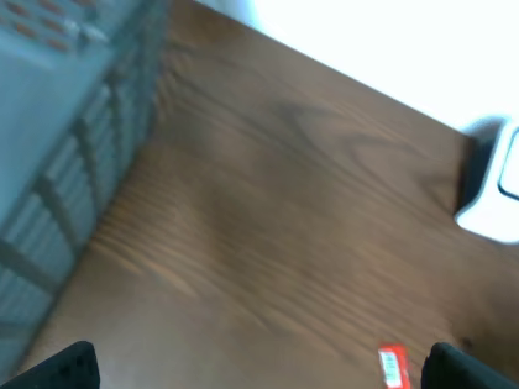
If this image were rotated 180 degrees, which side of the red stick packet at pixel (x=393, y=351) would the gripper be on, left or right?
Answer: right
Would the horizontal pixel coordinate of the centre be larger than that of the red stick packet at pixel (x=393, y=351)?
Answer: no
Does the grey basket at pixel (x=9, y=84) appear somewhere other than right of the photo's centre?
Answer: yes
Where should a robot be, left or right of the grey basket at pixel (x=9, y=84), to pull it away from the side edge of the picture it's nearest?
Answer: right
